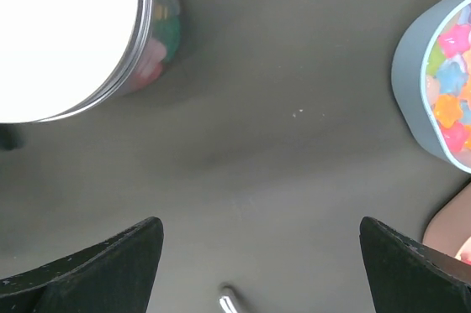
How far to the left or right of where the gripper is pointing is the round lid? (in mm)
=> 52 millimeters to the left.
Distance the end effector must still advance to come level with the round lid? (in mm)
=> Approximately 11 millimeters.
